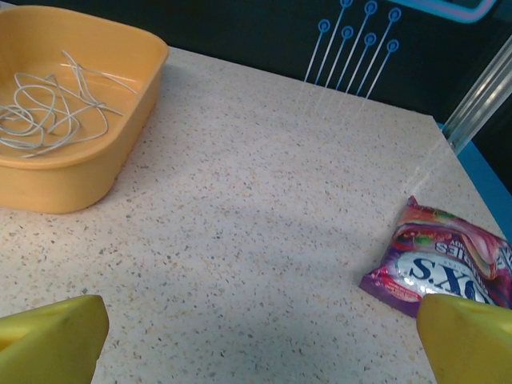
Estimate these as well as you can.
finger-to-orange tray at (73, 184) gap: 17.9 cm
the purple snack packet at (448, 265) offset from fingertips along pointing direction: 11.5 cm
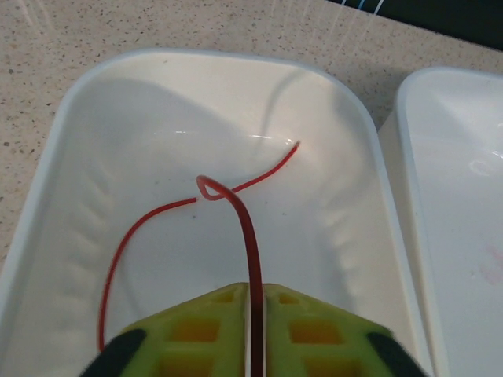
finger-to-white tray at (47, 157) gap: 11.1 cm
